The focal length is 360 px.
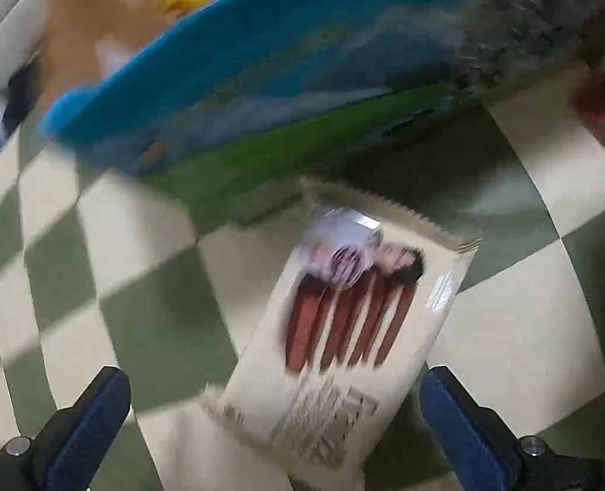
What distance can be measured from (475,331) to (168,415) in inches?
6.80

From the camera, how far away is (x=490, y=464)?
0.216ft

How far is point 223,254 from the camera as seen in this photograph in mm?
189

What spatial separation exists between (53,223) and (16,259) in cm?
6.7

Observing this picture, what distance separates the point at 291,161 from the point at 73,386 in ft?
0.724

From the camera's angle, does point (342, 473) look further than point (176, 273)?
No

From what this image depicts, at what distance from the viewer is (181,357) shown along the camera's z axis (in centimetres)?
18.7

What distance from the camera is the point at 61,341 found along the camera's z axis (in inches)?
8.53

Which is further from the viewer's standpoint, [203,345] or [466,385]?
[203,345]

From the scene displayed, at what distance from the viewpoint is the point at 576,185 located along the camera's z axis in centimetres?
14.2

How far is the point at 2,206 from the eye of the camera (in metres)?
0.270

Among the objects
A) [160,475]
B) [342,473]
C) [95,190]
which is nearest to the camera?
[342,473]

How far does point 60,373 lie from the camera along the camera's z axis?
214 mm

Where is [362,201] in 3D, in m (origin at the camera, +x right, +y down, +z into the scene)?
(0.026, -0.019, 0.154)

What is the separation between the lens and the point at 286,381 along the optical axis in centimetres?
15.5

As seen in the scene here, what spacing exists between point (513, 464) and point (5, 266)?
38.2 cm

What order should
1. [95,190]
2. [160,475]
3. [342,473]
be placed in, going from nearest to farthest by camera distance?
[342,473], [160,475], [95,190]

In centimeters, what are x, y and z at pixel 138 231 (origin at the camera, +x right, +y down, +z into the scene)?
(-10.2, -1.0, 20.9)

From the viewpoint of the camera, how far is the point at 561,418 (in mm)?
128

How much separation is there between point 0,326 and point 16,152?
178 mm

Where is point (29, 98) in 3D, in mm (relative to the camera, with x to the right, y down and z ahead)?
(-622, -360, 610)

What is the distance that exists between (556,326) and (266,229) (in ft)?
0.507
